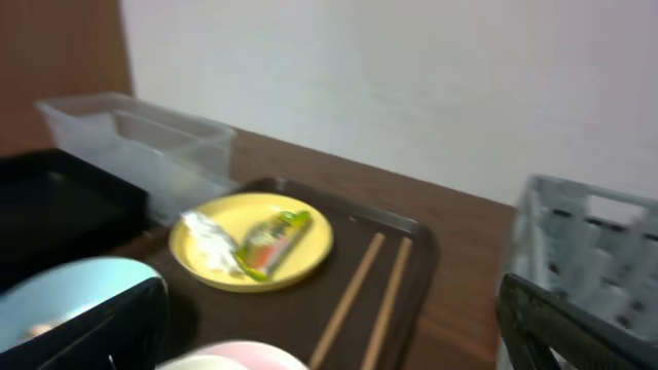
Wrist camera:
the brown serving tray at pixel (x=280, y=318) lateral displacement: left by 4 cm
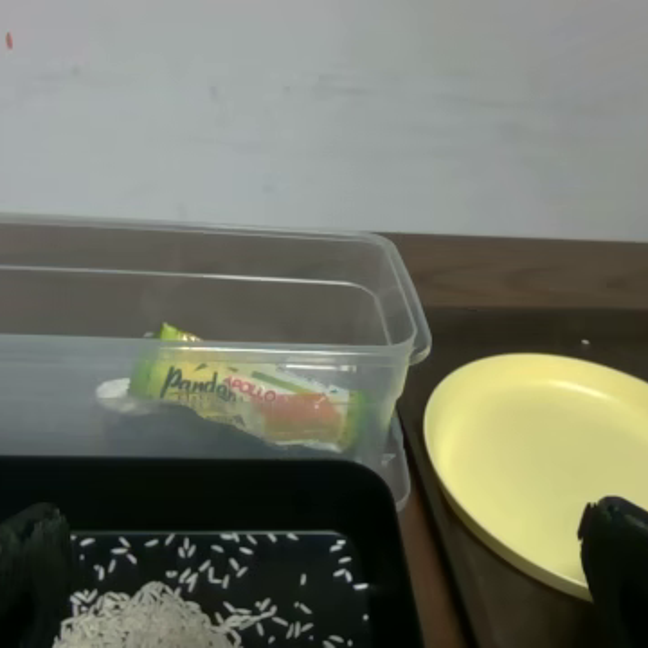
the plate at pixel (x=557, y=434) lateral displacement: right by 14 cm
